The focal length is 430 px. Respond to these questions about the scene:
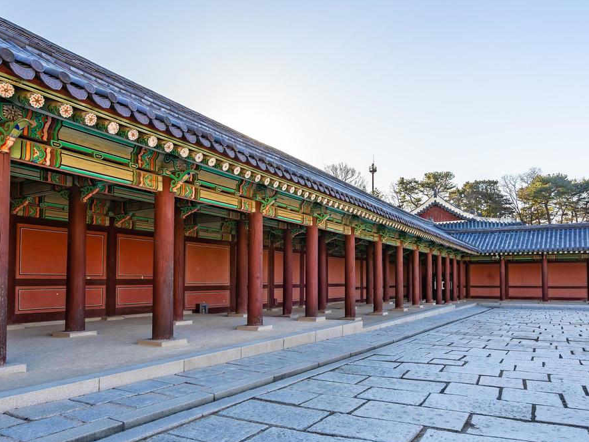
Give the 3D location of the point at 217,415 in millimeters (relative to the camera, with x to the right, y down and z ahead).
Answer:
(-680, 1718, 3663)

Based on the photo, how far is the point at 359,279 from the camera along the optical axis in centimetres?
2235

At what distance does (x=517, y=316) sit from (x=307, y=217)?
9.82 metres

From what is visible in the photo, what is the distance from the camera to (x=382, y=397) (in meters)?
4.24

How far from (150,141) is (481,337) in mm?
7718

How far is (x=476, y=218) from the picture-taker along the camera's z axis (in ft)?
98.7

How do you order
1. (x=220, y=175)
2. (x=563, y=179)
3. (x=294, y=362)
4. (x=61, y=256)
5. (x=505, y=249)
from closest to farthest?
(x=294, y=362) < (x=220, y=175) < (x=61, y=256) < (x=505, y=249) < (x=563, y=179)

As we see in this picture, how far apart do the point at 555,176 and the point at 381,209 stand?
34.3 metres

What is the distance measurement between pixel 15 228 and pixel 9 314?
1658 millimetres

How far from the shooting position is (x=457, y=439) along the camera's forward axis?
3074 millimetres

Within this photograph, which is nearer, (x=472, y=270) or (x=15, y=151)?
(x=15, y=151)

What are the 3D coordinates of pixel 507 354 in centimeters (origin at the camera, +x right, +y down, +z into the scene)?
(348, 219, 674)

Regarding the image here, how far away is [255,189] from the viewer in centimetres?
843

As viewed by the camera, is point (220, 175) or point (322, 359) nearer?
point (322, 359)

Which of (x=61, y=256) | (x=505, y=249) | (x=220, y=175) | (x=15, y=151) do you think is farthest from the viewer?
(x=505, y=249)

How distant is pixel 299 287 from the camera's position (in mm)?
16311

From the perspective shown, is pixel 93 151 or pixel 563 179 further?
pixel 563 179

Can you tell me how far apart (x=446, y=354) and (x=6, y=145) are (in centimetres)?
658

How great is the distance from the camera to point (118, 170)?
5.90m

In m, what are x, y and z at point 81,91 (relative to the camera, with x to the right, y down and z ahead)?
(-1.99, -1.19, 4.23)

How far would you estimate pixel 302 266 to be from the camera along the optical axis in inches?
650

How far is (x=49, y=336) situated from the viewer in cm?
692

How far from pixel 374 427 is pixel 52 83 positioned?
405cm
